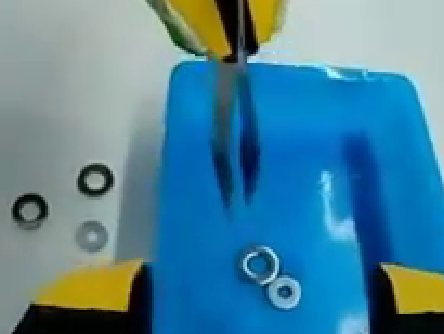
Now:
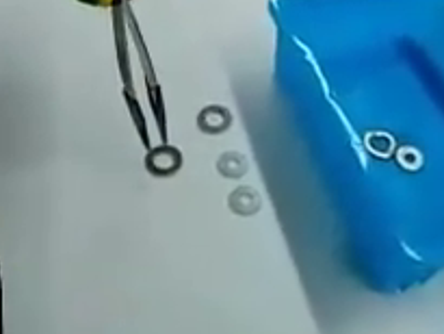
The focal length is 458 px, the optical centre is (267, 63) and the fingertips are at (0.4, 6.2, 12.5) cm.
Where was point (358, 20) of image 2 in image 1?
[307, 106]
